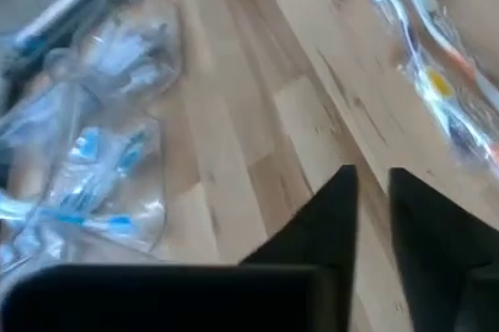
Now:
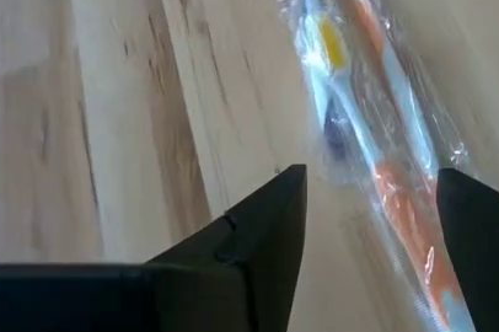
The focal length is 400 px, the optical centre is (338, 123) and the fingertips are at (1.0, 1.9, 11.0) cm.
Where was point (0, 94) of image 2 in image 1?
[255, 173]
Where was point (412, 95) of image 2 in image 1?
out of view
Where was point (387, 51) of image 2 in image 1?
[478, 76]
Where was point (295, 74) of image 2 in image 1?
[422, 109]
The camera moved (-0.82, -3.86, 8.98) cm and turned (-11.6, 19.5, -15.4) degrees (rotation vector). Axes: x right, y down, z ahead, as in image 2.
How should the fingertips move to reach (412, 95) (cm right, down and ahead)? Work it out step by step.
Same point in image 1: out of view, so can't triangulate
Depth by eye ~ 17.4 cm
Right of the camera = (x - centre x) * depth / focal length = (412 - 338) * 17.4 / 400 = 3.2 cm
Down from the camera = (y - centre y) * depth / focal length = (95 - 123) * 17.4 / 400 = -1.2 cm
Offset = (right, down, depth) - fingertips = (3.2, -1.2, 17.4) - (1.0, 1.9, 11.0) = (2.2, -3.1, 6.4) cm
Would closing now pinch that exact spot? no
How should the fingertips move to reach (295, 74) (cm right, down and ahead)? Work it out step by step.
Same point in image 1: (422, 109)
Lens distortion: small
With the camera's turn undone = (422, 109) rotated by (11.6, -19.5, 15.4) degrees = (298, 32)
Disparity in y = 32 - 74 = -42 px
Pixels from centre = 32 - 123 = -91 px
Depth = (focal length * move down - pixels from centre * move ahead) / disparity = (400 * (-3.86) - (-91) * 8.98) / (-42) = (-1544 - (-817.18)) / (-42) = -726.82 / (-42) = 17.3 cm
Right of the camera = (x - centre x) * depth / focal length = (295 - 338) * 17.3 / 400 = -1.9 cm
Down from the camera = (y - centre y) * depth / focal length = (74 - 123) * 17.3 / 400 = -2.1 cm
Offset = (right, down, depth) - fingertips = (-1.9, -2.1, 17.3) - (1.0, 1.9, 11.0) = (-2.9, -4.0, 6.3) cm
Would closing now pinch that exact spot? no
